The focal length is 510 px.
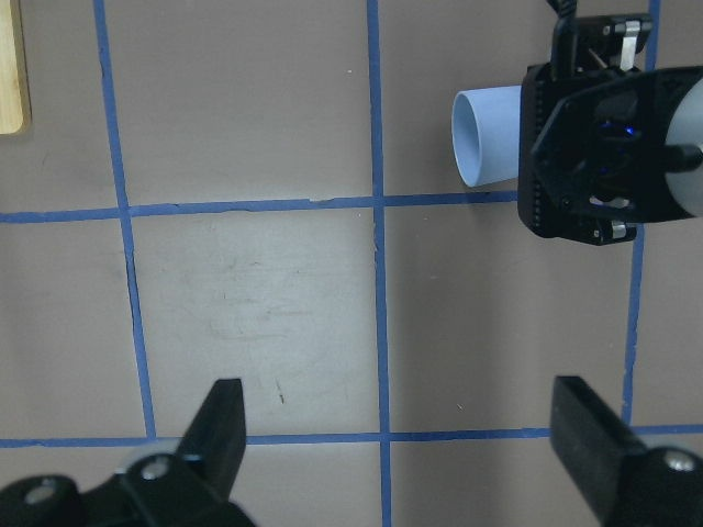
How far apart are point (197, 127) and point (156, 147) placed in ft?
0.139

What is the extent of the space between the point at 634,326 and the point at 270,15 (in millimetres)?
439

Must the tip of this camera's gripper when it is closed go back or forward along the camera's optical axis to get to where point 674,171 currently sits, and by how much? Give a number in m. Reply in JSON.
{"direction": "forward", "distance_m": 0.058}

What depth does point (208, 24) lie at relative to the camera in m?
0.446

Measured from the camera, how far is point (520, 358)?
0.498 metres

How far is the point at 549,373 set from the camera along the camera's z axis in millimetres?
501

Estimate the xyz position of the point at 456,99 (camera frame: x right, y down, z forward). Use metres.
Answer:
(0.078, -0.133, 0.421)

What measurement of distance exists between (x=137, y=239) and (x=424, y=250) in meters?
0.270

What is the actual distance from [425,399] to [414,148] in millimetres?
243

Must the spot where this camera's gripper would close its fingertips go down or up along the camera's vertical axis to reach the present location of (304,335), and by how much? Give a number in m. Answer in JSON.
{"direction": "down", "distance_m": 0.033}

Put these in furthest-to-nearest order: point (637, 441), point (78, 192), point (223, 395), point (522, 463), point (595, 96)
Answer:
point (522, 463)
point (78, 192)
point (595, 96)
point (223, 395)
point (637, 441)

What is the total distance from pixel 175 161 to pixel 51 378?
256 millimetres

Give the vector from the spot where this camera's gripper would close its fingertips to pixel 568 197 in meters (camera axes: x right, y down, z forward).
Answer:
(0.084, -0.069, 0.077)

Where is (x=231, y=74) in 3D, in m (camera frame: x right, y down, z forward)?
(-0.114, -0.166, 0.454)

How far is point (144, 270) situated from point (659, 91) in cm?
44.0

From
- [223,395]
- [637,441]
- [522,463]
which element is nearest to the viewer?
[637,441]

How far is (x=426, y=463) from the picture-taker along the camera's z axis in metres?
0.523

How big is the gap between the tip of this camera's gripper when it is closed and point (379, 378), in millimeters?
356

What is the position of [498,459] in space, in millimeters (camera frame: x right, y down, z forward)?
(139, 200, 520)

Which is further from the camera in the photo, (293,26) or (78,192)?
(78,192)

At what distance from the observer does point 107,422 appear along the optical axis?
52.3 centimetres

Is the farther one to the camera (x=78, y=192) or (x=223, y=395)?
(x=78, y=192)

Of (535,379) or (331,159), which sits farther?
(535,379)

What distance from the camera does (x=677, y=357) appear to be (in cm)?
49.4

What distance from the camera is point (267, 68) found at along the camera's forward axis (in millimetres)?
453

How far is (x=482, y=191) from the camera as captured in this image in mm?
468

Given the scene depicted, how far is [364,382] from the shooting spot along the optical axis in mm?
508
